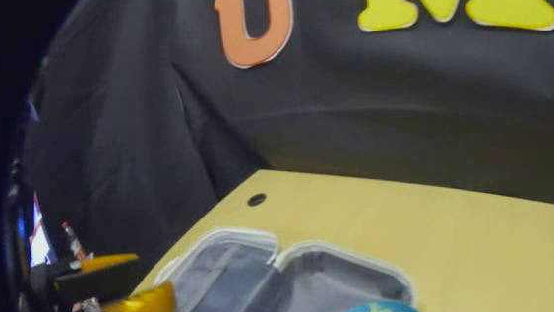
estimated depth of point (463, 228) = 48.6 cm.
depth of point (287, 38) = 68.4 cm.
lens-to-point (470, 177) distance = 59.9 cm.
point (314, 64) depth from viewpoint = 68.3 cm.
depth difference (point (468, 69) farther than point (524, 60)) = 8.1 cm.
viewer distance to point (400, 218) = 57.3 cm.
